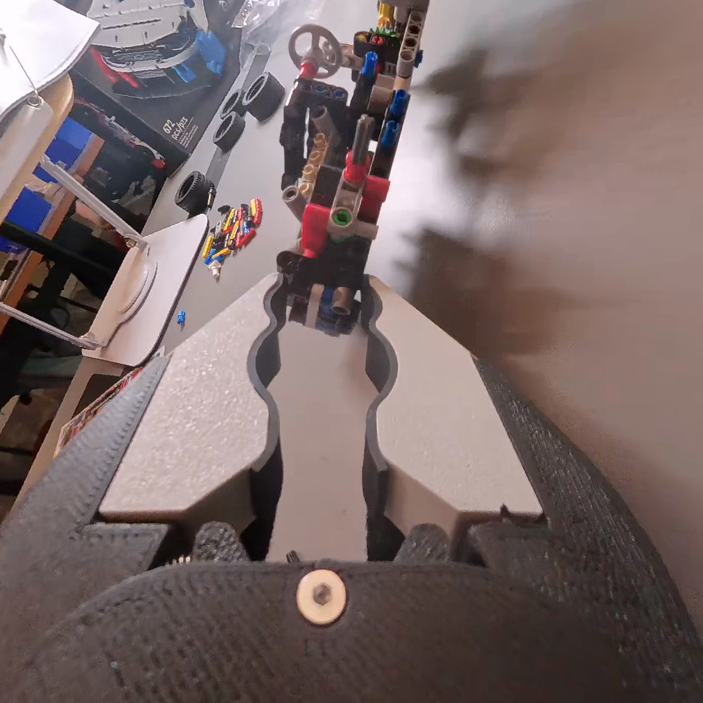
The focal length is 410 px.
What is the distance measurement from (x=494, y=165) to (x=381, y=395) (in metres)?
0.156

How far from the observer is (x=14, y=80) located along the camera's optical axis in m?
0.317

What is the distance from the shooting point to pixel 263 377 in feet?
0.338

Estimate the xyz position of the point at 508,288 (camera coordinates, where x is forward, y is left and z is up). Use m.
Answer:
(0.167, -0.062, 0.027)

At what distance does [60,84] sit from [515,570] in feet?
1.675

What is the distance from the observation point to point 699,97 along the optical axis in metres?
0.147

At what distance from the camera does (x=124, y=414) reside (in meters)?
0.078

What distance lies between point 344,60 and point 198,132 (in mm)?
455

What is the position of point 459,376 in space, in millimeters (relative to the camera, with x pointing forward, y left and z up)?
(93, -23, -5)

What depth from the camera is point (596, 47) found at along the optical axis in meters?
0.181

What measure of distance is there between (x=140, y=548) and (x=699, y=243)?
0.168 metres

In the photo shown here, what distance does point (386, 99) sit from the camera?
0.496 ft

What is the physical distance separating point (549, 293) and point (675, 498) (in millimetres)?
73

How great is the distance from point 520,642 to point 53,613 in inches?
2.24

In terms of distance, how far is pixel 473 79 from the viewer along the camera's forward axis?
22.4 cm

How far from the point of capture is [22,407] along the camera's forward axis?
6.607 ft

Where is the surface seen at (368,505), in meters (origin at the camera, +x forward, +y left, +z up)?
(0.165, -0.006, -0.058)

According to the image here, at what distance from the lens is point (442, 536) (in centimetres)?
6.3
